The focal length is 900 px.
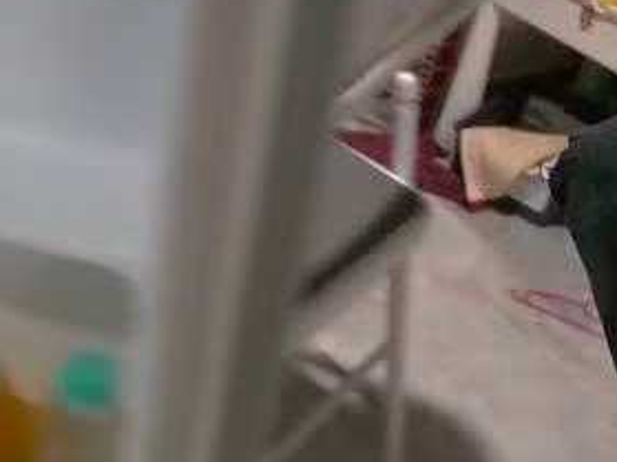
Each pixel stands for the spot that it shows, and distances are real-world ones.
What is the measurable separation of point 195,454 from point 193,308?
0.121 meters

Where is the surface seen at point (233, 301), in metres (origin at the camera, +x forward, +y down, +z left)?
(0.433, 0.033, 0.037)

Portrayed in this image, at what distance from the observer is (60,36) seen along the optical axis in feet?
1.222

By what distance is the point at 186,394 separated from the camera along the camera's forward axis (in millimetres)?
451

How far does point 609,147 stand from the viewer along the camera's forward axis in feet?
0.315

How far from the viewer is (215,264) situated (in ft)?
1.351

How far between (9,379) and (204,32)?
11.15 inches

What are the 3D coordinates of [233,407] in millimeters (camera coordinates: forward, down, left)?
(486, 93, 42)

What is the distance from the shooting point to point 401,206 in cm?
89.9

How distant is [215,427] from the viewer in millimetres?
487

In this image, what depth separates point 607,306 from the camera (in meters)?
0.097

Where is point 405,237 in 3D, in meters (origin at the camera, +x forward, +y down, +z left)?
(0.882, 0.004, -0.091)

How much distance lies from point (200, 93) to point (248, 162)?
2.34 inches

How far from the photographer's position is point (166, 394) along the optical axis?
0.424 m

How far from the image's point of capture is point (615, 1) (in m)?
1.477
